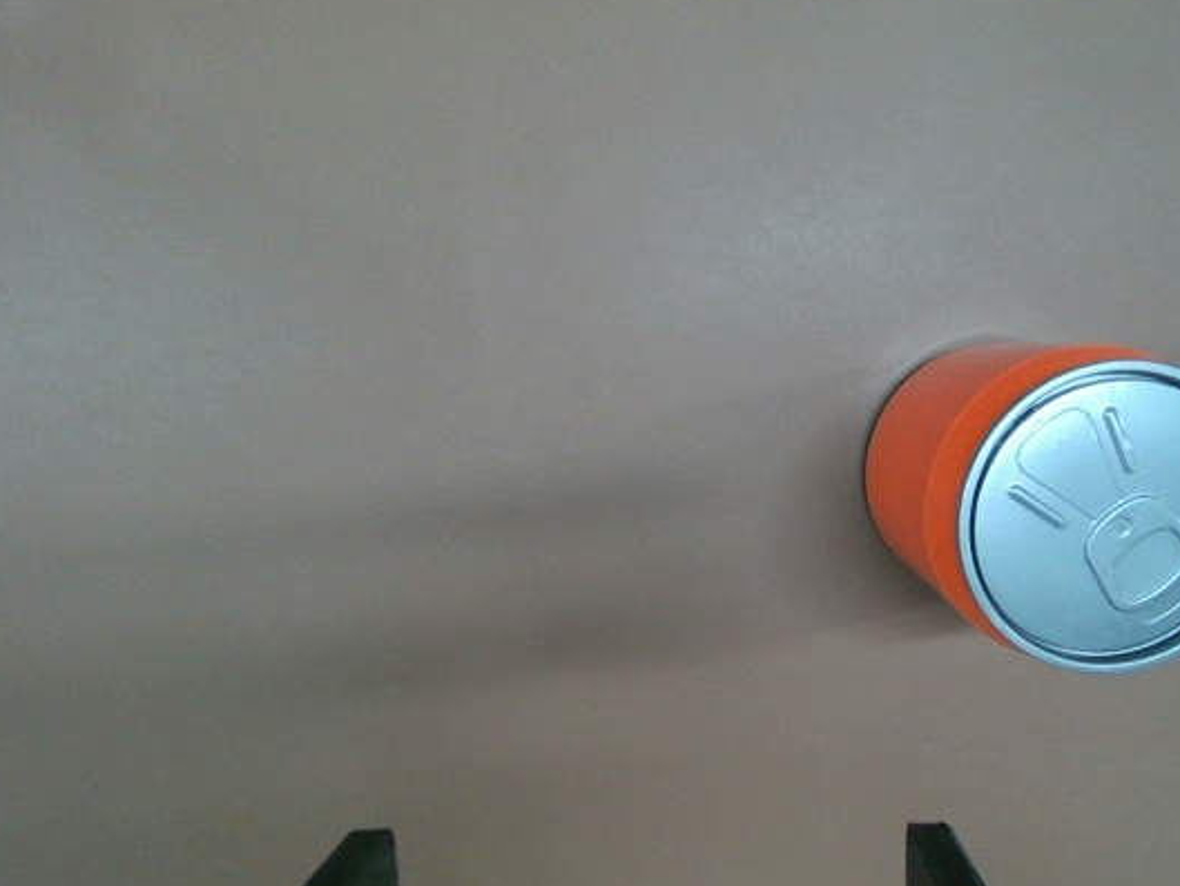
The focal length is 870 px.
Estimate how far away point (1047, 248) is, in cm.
60.7
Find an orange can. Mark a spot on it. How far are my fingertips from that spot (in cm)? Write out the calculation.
Where the fingertips would meet: at (653, 838), depth ≈ 16.4 cm
Orange can: at (1078, 492), depth ≈ 44.1 cm
Forward = object depth - fingertip depth = 44.1 - 16.4 = 27.7 cm
Right of the fingertips ≈ 20.0 cm
Down from the fingertips ≈ -7.6 cm
Straight-line distance = √(forward² + right² + down²) = √(27.7² + 20.0² + (-7.6)²) = 35.0 cm
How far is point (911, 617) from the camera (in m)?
0.666
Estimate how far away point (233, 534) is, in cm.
64.5
